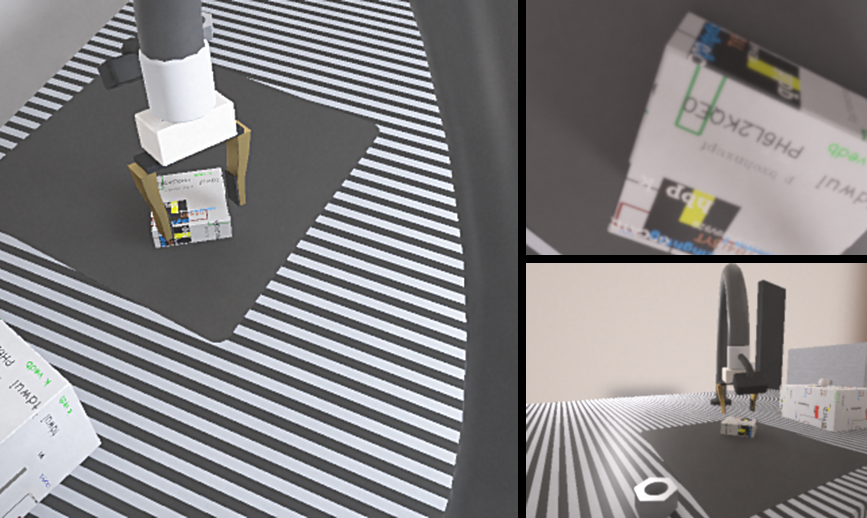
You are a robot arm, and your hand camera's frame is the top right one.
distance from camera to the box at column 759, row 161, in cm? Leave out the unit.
10.0
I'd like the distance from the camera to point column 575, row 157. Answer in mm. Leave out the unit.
146
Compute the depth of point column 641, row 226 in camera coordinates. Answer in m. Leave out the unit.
0.122
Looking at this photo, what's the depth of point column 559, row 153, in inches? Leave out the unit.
5.7
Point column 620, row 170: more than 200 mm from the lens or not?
Nope
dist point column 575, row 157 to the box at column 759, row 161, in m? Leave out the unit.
0.075
